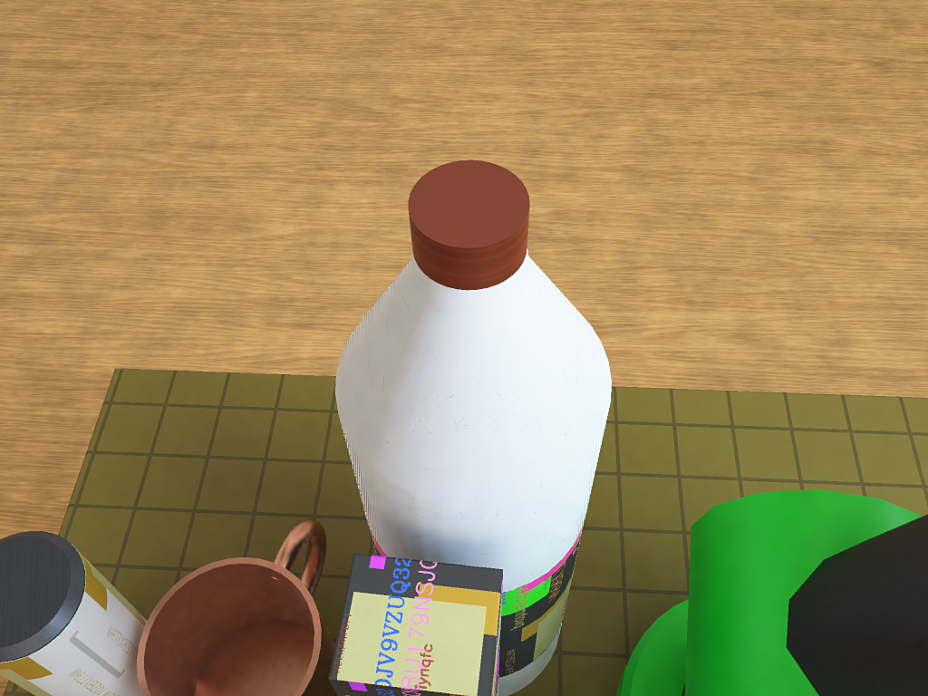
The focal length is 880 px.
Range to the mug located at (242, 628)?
Roughly 18.3 inches

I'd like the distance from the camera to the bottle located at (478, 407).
Roughly 9.5 inches

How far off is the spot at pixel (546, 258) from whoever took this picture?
Roughly 61.5 inches

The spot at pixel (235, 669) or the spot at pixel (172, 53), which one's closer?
The spot at pixel (235, 669)

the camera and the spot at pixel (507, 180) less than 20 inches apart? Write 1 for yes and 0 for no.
1

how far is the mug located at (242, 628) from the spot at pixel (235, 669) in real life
Roughly 0.8 inches

